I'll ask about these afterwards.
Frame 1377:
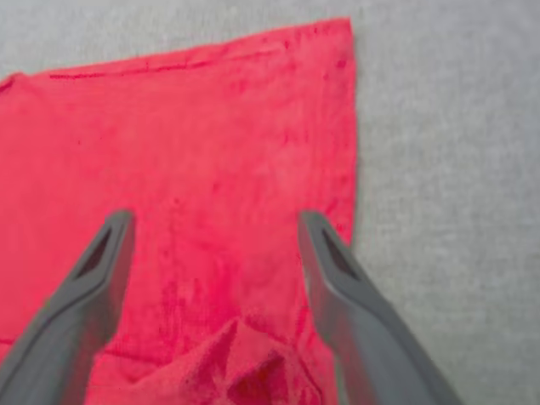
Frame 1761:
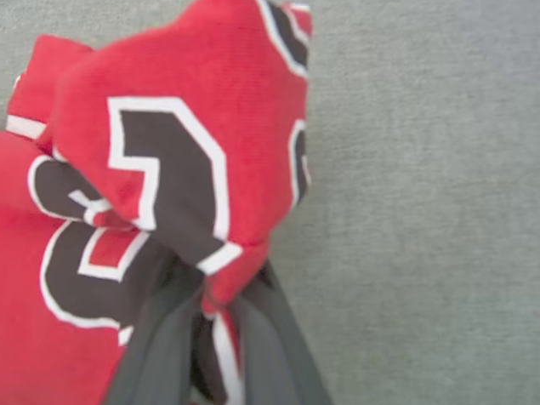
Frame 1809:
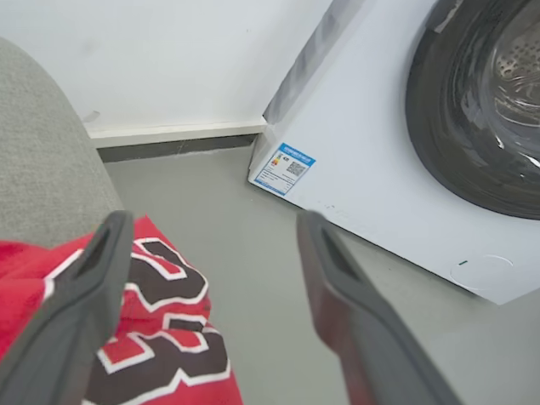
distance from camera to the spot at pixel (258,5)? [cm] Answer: 56.9 centimeters.
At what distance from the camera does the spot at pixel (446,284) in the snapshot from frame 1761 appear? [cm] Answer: 18.7 centimeters.
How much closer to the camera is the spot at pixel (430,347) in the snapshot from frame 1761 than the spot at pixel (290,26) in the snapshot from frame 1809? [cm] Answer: 45.1 centimeters.
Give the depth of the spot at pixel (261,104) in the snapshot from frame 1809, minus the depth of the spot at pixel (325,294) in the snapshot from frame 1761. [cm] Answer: 56.5 centimeters.
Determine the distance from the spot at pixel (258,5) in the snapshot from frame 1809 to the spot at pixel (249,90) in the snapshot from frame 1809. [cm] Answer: 15.7 centimeters.
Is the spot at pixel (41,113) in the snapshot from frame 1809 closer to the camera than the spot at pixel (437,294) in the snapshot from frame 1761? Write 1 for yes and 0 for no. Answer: 0
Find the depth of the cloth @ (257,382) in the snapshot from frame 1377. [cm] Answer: 14.0 centimeters.
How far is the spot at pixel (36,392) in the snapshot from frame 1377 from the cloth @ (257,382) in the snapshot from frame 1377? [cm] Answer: 9.2 centimeters.
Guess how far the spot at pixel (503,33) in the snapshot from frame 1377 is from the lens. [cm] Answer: 20.0 centimeters.
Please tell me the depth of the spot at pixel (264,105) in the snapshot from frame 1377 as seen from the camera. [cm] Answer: 19.9 centimeters.
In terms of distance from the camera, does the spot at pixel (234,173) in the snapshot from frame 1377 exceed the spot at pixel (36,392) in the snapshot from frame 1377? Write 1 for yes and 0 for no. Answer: 1
